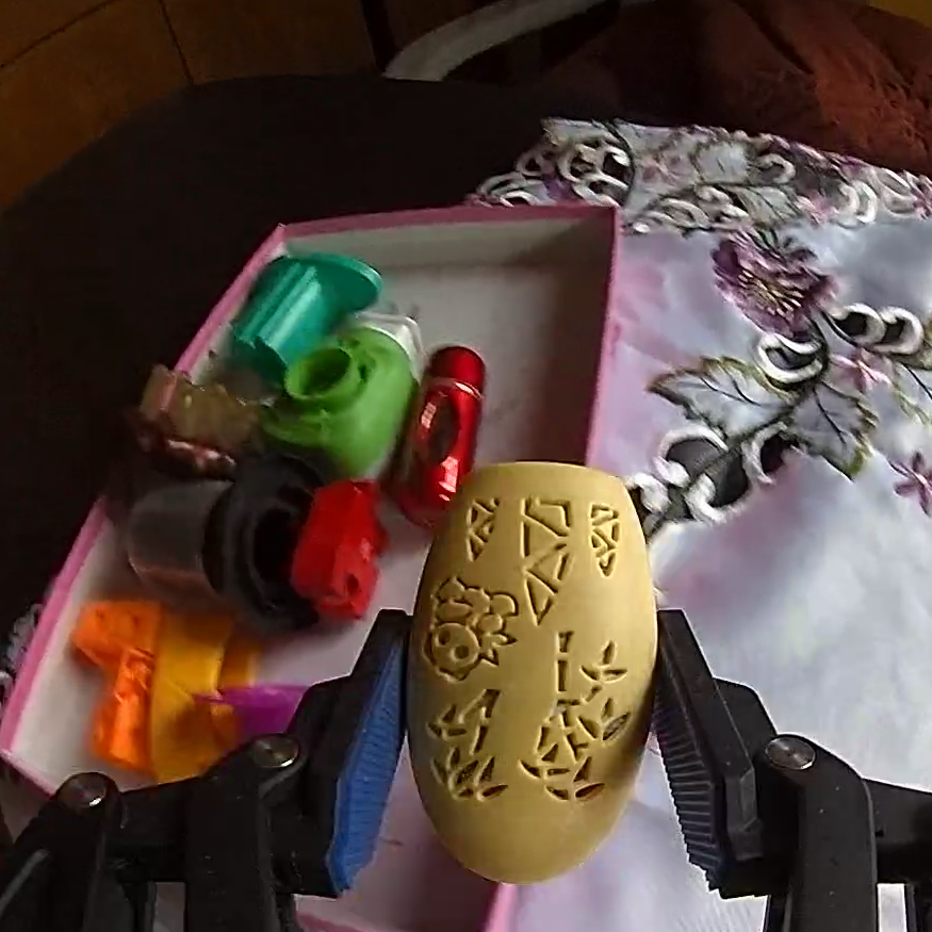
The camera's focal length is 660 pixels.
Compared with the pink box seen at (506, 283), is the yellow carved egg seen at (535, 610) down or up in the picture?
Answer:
down
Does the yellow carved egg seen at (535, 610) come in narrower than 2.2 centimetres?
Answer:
No
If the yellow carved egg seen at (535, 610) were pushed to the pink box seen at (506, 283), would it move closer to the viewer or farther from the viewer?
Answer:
farther
